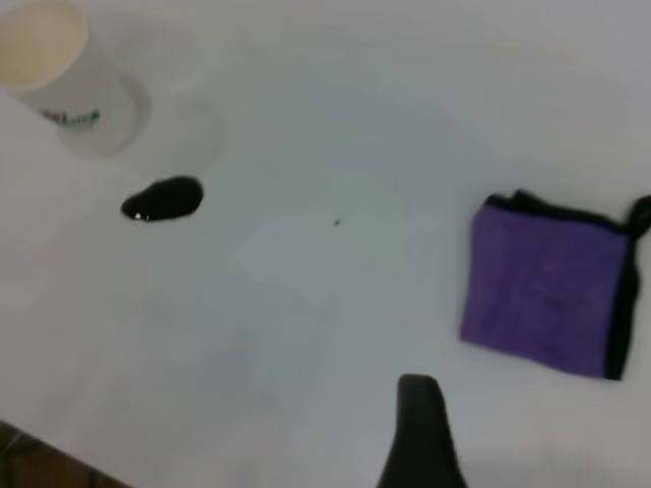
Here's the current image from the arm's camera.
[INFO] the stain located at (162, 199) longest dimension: 0.072 m.
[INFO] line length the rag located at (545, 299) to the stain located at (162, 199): 0.317 m.
